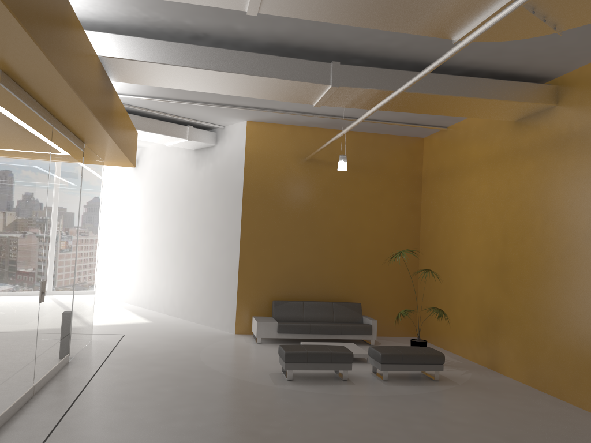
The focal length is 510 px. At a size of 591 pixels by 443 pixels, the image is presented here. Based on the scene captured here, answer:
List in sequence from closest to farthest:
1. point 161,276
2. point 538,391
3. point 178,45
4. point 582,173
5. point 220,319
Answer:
point 178,45 → point 582,173 → point 538,391 → point 220,319 → point 161,276

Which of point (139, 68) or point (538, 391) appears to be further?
point (538, 391)

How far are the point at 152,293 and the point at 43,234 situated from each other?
786 cm

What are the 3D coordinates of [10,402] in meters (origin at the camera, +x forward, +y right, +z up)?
(5.19, -2.89, -1.84)

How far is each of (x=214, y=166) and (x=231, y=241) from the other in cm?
188

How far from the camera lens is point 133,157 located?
9740 millimetres

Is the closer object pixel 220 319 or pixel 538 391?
pixel 538 391

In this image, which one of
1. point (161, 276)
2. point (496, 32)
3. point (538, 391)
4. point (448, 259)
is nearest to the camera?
point (496, 32)

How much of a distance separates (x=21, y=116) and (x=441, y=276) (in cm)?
813

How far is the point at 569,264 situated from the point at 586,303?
22.7 inches

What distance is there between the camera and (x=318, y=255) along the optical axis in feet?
36.3

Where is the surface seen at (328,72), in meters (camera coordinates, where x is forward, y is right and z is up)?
(6.69, 0.43, 1.94)

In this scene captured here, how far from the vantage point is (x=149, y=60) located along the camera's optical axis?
246 inches

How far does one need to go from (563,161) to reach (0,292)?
7.06 m

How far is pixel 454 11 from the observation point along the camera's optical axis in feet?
15.4

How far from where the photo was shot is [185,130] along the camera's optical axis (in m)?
11.2

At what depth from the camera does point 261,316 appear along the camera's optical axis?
410 inches

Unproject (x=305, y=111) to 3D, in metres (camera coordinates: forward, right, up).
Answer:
(9.86, 0.19, 2.13)

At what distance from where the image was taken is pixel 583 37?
19.6 ft

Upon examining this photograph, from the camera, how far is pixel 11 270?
4.99 meters

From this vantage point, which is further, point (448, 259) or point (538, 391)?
point (448, 259)

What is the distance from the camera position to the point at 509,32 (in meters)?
5.05

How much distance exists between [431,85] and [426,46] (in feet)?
2.07
